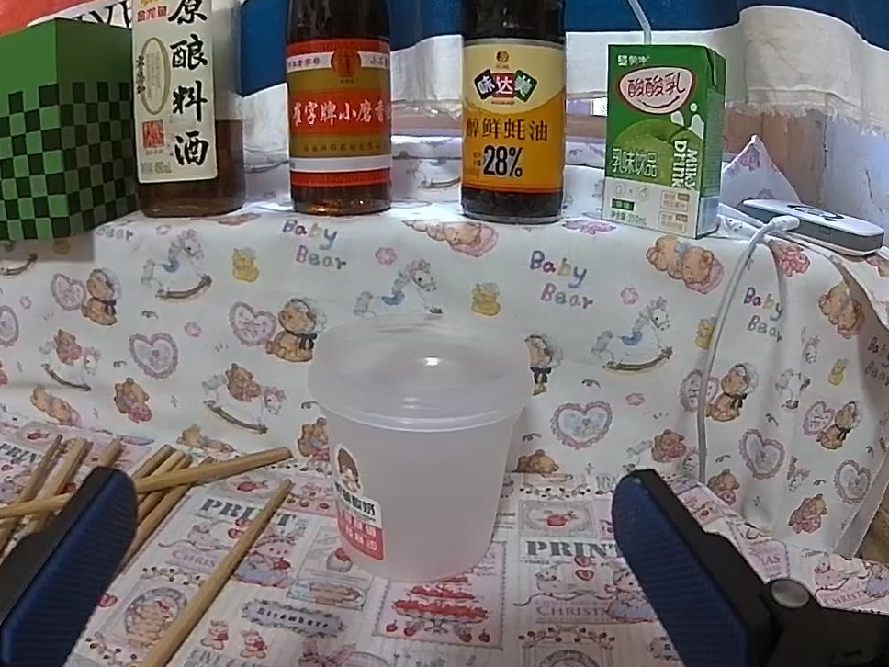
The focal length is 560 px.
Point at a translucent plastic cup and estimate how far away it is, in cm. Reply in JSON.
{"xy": [418, 470], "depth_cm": 21.2}
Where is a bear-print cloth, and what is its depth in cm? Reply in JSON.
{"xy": [216, 296], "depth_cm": 31.6}
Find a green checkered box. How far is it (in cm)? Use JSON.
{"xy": [14, 140], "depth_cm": 27.8}
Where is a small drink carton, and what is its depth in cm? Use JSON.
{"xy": [661, 140], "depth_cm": 27.6}
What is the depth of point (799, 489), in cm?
29.9
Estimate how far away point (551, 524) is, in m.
0.275
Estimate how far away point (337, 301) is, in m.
0.307
